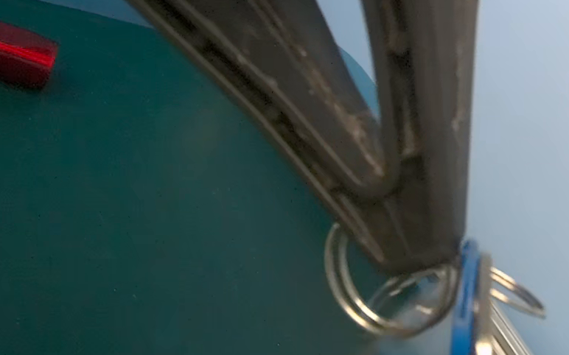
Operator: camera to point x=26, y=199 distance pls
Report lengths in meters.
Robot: 0.494 m
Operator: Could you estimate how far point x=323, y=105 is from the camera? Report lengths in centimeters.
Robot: 8.2 cm
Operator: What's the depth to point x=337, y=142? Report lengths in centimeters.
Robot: 7.8 cm
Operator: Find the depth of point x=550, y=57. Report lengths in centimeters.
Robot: 52.3 cm
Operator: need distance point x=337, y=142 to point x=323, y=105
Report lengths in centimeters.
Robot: 0.7 cm
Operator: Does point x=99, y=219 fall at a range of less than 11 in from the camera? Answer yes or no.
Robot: No
